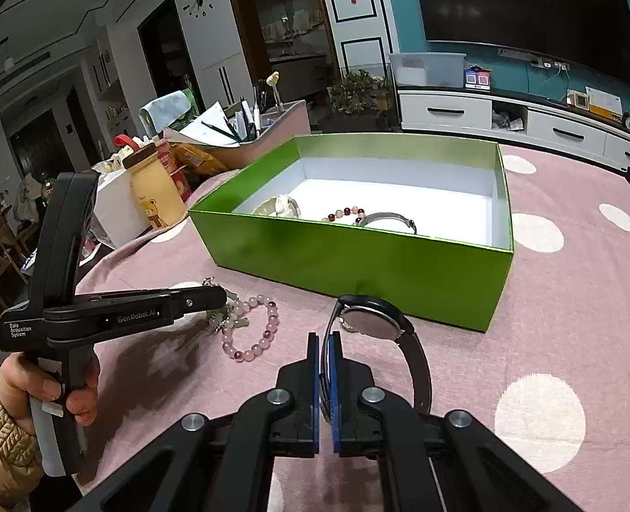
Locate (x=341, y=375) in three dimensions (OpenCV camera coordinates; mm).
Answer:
(9, 43, 94)

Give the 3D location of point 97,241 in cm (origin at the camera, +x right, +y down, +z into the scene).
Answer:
(-49.2, -4.0, 49.1)

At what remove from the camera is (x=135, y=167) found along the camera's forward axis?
0.355m

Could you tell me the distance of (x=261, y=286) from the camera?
259 mm

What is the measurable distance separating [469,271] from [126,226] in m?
0.509

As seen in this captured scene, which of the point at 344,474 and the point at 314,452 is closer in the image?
the point at 314,452

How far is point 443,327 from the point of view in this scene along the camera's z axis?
182 millimetres

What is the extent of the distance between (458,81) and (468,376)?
5.963 feet

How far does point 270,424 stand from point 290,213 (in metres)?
0.237

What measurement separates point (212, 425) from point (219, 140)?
1.619ft

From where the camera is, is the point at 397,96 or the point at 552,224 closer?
the point at 552,224

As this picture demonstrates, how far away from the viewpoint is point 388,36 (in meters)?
1.501

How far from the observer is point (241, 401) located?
171 millimetres

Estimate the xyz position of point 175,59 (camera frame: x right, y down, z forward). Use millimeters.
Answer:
(-2104, -2953, 3024)

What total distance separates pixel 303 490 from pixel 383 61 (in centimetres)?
226.1

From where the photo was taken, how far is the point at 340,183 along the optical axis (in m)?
0.388

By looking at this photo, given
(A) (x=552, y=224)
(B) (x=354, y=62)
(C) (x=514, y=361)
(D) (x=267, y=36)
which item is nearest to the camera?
(C) (x=514, y=361)

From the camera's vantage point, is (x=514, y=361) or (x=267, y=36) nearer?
(x=514, y=361)

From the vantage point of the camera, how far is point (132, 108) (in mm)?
2691

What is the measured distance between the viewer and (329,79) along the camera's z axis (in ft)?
11.212

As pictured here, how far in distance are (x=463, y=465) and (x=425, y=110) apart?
1.885 meters

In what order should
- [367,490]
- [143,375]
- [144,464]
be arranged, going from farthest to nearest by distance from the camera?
[143,375] → [367,490] → [144,464]

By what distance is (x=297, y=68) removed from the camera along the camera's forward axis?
2.915 metres
